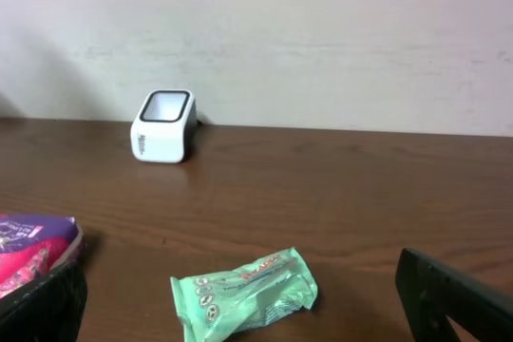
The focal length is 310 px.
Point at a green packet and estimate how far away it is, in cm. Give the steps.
Location: (233, 300)
Edges: (177, 314), (313, 280)
Span in pixels = √((313 − 177)² + (314 − 280)²) = 140 px
Real span ≈ 11.5 cm
Depth = focal length × real span ÷ span in pixels = 310 × 11.5 ÷ 140 = 25.5 cm
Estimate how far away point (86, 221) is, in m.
0.380
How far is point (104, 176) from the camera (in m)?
0.474
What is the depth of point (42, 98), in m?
0.677
